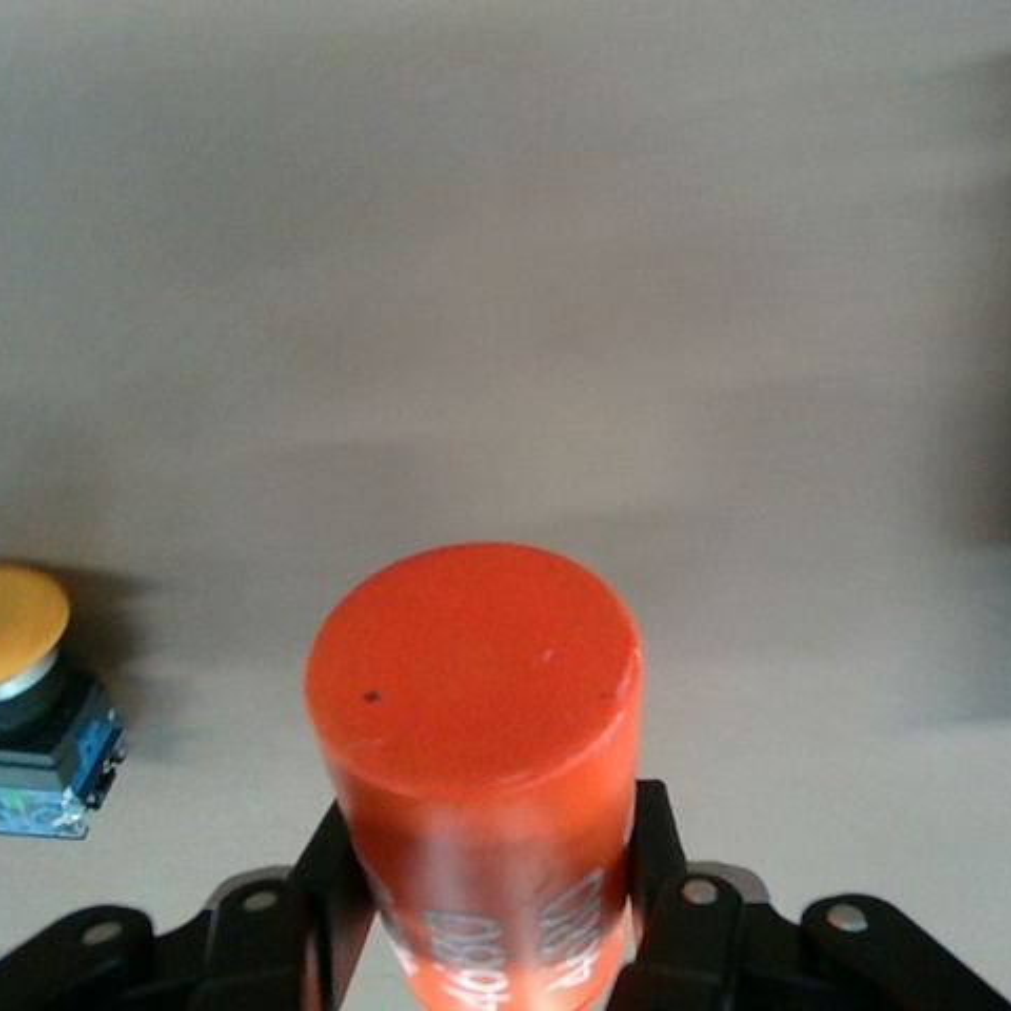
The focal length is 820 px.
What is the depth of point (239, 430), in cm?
19.0
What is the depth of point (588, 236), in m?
0.165
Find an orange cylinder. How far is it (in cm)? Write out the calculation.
Position in the image: (477, 675)
Edge pixels: (331, 777), (632, 777)
Apparent size = 632 - 331 = 301 px
Physical size ≈ 4.0 cm
Depth = focal length * physical size / apparent size = 820 * 4.0 / 301 = 10.9 cm
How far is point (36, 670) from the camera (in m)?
0.203
